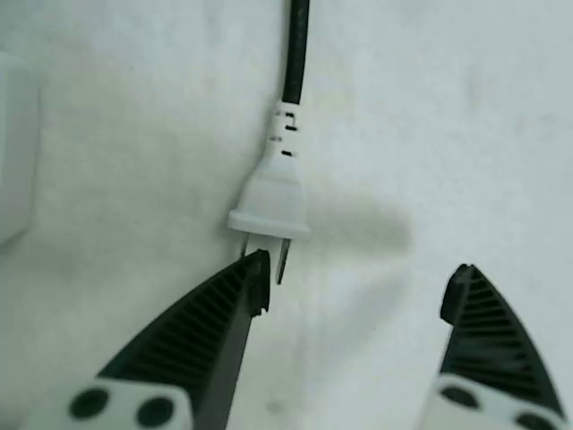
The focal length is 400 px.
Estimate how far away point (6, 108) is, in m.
0.099
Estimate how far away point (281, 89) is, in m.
0.117
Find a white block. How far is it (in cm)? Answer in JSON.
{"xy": [13, 152], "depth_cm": 10.7}
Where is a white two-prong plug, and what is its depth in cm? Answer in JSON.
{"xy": [269, 198], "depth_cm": 11.4}
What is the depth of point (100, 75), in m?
0.111
